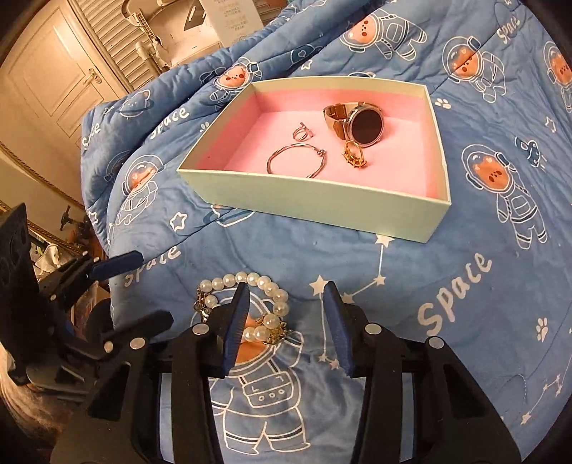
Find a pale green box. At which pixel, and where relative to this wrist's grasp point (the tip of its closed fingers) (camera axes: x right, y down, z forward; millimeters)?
[322,203], offset (22, -53, 8)

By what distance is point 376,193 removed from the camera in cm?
10.9

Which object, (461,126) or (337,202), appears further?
(461,126)

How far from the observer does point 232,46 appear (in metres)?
0.25

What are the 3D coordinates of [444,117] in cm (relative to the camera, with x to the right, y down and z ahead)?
(18.2, -12.9, 17.8)

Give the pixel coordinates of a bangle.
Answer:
(292, 159)

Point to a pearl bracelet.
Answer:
[275,299]

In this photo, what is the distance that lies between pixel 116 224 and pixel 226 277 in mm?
206

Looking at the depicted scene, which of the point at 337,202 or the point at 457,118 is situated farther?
the point at 457,118

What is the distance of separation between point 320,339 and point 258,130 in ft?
0.74

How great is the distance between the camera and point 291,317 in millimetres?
134

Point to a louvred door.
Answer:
(117, 46)

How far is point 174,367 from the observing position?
0.06 meters

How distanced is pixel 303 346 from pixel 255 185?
109 millimetres

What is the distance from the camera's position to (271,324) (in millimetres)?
121

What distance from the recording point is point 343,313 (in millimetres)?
88

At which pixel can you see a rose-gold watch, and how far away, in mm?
(365, 125), 169 mm

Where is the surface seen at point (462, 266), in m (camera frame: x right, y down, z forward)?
(0.122, 0.025, 0.113)

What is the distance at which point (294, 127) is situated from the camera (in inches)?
8.83

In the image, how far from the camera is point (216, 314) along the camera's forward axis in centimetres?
8.9

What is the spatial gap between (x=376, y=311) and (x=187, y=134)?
300 mm

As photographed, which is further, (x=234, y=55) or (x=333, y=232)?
(x=234, y=55)
